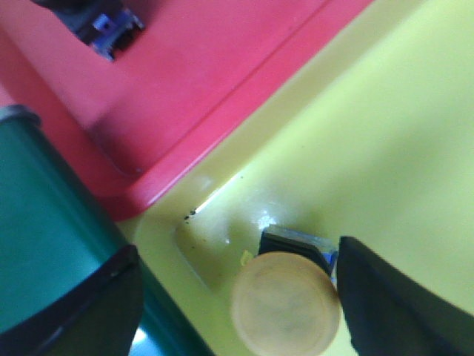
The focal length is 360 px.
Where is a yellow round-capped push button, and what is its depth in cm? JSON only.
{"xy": [286, 302], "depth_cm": 11.2}
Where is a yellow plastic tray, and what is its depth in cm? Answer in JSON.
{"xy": [392, 141], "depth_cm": 19.2}
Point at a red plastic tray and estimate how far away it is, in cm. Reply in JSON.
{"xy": [215, 81], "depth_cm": 20.8}
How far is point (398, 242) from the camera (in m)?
0.189
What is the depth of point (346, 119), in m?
0.196
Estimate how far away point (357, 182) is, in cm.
19.4
